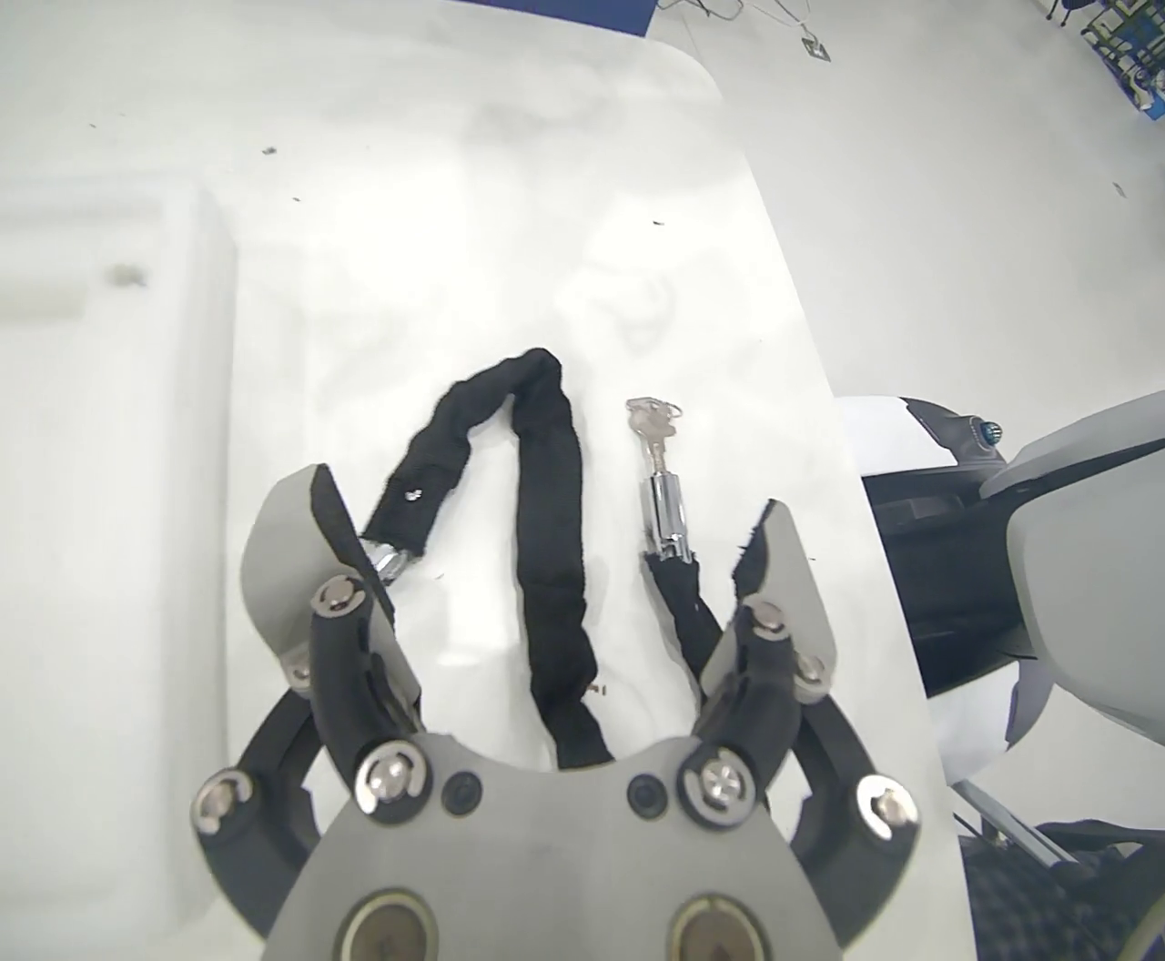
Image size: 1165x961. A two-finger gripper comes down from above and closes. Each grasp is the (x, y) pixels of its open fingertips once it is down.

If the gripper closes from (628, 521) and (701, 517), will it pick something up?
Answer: Yes

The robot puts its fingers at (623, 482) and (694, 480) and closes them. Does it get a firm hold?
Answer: No

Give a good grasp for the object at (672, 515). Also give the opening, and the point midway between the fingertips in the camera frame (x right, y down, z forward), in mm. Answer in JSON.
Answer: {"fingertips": [[610, 577], [723, 542]], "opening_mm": 71, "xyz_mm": [60, 38, 232]}

